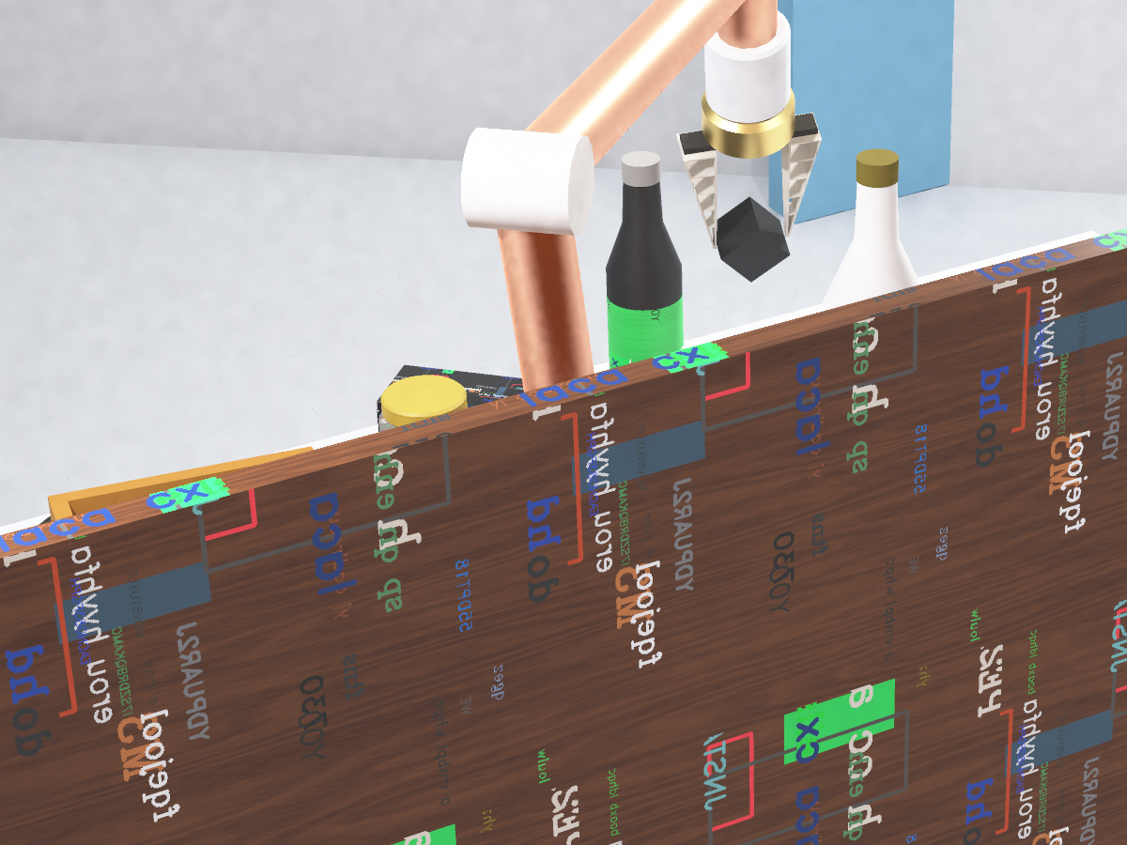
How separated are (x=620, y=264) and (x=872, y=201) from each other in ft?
0.897

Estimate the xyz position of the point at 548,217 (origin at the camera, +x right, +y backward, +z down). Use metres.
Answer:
(-0.008, -1.671, -0.115)

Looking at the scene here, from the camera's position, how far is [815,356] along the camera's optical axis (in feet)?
5.064

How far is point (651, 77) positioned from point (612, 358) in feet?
1.813

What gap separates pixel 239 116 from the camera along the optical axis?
483.1 centimetres

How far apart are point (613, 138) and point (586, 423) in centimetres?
32.8

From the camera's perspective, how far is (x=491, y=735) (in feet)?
5.091

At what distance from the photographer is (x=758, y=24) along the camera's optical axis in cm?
213.6

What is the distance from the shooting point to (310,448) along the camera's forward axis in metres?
2.237

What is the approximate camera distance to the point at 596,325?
4.262 metres

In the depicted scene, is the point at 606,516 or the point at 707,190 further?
the point at 707,190

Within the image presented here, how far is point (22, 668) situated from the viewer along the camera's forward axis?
1.402 m

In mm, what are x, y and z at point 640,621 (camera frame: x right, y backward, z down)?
(40, -1565, 104)

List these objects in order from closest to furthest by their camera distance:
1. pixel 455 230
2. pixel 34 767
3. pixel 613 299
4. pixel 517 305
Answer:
pixel 34 767 → pixel 517 305 → pixel 613 299 → pixel 455 230

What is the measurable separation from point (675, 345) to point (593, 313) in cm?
194.3

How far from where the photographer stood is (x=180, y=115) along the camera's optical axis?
485.3 centimetres

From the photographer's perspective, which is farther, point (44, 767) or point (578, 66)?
point (578, 66)
